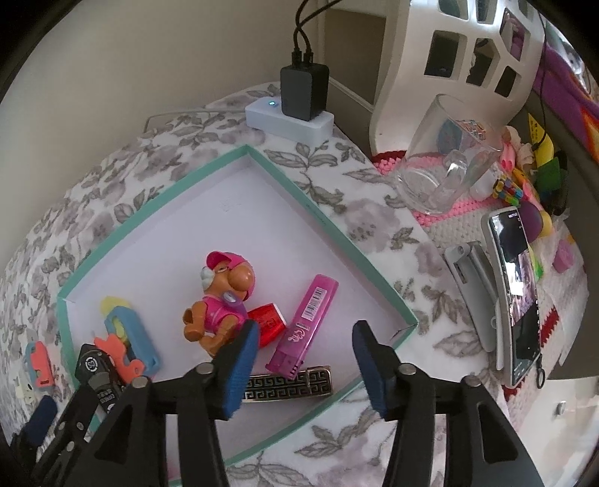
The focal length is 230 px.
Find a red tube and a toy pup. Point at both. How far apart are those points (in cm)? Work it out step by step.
Red tube: at (267, 318), depth ≈ 15.1 cm
Toy pup: at (221, 300), depth ≈ 13.7 cm
Gap across the image ≈ 3.1 cm
Depth gap = 15.1 - 13.7 = 1.4 cm
Distance = sqrt(gap across the image^2 + depth gap^2) = sqrt(3.1^2 + 1.4^2) = 3.4 cm
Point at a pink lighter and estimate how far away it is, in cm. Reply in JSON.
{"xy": [303, 322], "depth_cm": 15.1}
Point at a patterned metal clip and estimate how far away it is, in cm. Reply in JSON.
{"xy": [288, 382], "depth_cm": 13.9}
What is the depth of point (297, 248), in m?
0.196
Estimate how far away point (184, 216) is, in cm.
21.0
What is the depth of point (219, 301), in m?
0.137
